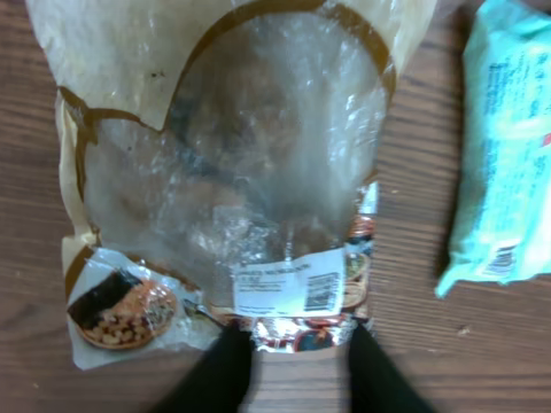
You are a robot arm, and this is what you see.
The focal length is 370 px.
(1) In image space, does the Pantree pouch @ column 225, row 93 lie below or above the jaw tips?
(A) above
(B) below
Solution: (A) above
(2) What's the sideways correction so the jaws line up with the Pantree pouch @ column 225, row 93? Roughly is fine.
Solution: 2 cm left
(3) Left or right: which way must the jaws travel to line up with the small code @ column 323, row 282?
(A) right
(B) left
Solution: (A) right
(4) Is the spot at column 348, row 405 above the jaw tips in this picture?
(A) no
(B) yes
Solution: (A) no
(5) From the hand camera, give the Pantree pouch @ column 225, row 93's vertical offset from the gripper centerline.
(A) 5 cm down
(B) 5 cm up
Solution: (B) 5 cm up
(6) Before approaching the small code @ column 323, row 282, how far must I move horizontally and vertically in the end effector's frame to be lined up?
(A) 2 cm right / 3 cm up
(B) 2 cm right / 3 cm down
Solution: (B) 2 cm right / 3 cm down
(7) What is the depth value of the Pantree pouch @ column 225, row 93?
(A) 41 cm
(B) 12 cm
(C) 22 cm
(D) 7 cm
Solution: (B) 12 cm
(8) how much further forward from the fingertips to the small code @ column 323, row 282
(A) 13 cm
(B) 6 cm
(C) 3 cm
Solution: (B) 6 cm
